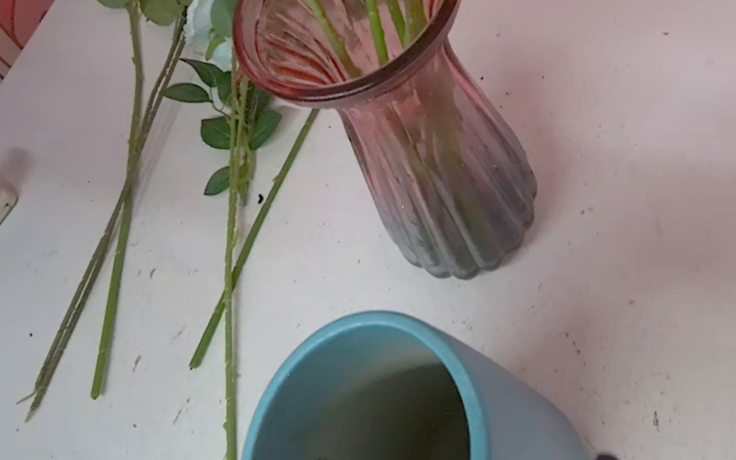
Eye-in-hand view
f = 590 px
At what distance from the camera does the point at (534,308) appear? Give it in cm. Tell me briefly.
Close to 37.7 cm.
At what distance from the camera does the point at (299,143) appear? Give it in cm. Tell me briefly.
Close to 49.9 cm.
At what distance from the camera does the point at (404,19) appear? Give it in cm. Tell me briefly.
Close to 26.0 cm.
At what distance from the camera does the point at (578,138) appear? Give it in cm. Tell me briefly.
Close to 40.5 cm.
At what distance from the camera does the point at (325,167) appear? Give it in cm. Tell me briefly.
Close to 48.3 cm.
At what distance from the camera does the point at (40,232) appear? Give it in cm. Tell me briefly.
Close to 57.7 cm.
